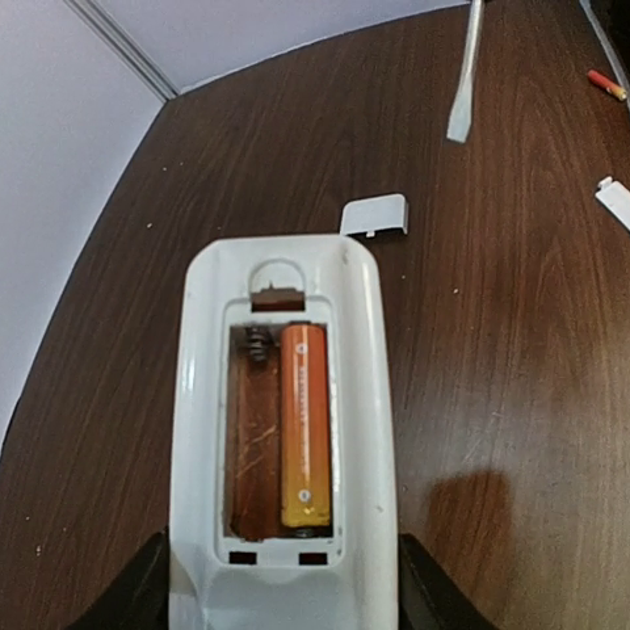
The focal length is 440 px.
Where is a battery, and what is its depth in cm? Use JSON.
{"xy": [306, 432], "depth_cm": 8.7}
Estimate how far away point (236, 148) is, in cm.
51.7
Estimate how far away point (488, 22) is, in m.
0.389
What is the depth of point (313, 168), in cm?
42.0
